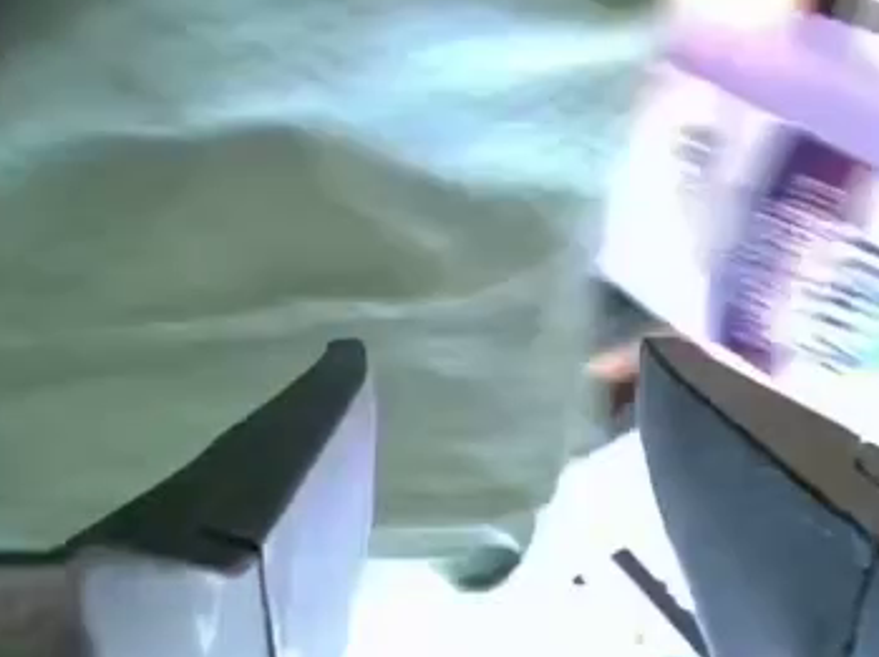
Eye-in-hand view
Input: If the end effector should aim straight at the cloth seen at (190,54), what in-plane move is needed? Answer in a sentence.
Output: Correction is 0.049 m to the left and 0.039 m up.
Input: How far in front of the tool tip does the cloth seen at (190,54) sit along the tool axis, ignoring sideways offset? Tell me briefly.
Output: Estimated 0.039 m.
